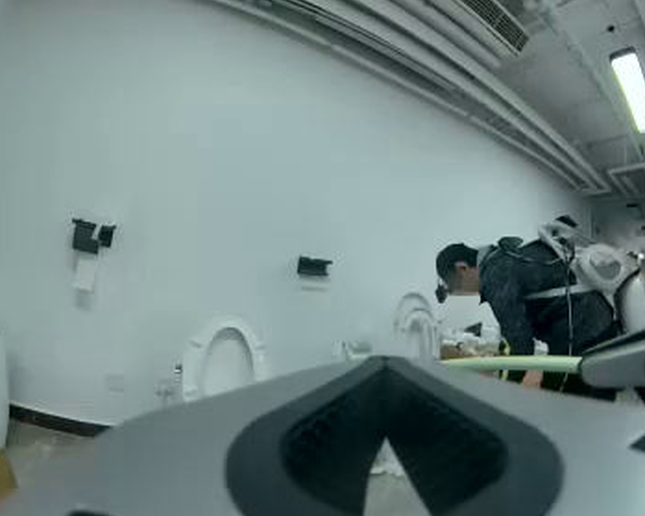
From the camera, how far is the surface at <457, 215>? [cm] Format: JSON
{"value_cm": 206}
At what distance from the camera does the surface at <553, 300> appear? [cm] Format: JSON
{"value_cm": 77}
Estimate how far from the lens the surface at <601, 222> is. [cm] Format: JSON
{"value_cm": 326}
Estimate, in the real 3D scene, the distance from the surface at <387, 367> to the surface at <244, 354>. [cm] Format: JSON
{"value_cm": 124}
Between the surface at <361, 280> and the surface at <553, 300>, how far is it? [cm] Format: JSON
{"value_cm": 114}
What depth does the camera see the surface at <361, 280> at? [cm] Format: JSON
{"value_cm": 176}
